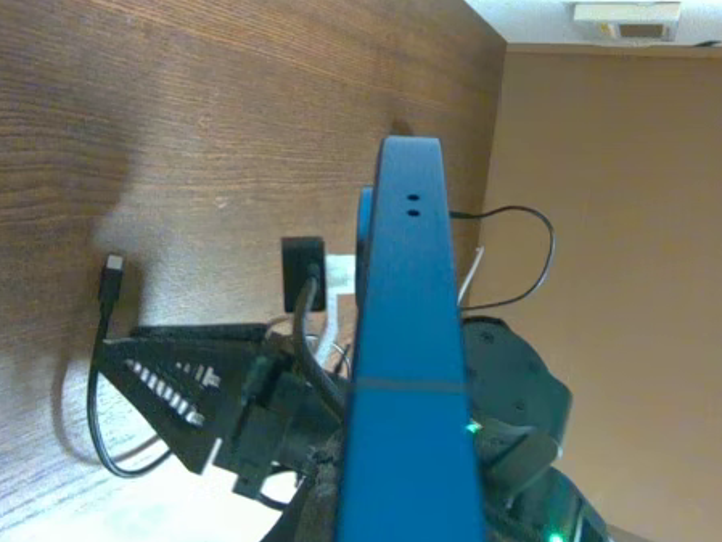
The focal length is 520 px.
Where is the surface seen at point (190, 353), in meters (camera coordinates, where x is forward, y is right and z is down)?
(0.267, -0.085, 0.041)

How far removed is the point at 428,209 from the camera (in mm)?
108

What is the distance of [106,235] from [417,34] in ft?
1.382

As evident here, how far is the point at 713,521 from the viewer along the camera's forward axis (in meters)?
0.811

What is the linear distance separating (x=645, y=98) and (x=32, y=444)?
0.877m

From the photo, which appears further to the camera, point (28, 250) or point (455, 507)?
point (28, 250)

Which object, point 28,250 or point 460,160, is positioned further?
point 460,160

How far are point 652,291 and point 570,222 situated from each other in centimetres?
17.3

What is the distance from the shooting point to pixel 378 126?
544mm

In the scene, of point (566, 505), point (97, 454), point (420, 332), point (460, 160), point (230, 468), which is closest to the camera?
point (420, 332)

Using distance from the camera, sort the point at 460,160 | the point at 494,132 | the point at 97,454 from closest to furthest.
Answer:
the point at 97,454
the point at 460,160
the point at 494,132

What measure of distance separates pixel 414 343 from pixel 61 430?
287 mm

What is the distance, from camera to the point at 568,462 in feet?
2.992

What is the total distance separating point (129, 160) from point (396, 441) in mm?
282

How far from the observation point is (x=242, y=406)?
254 mm

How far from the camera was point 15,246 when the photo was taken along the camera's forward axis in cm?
25.9

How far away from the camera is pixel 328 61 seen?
44.6cm

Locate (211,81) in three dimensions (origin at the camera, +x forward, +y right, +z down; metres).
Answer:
(0.342, -0.095, -0.122)

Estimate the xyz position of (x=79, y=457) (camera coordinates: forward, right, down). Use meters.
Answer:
(0.311, -0.162, 0.108)

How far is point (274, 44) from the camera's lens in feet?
1.260

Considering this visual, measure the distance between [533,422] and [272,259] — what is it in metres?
0.263

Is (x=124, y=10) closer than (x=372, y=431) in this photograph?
No

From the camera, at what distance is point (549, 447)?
0.738 ft
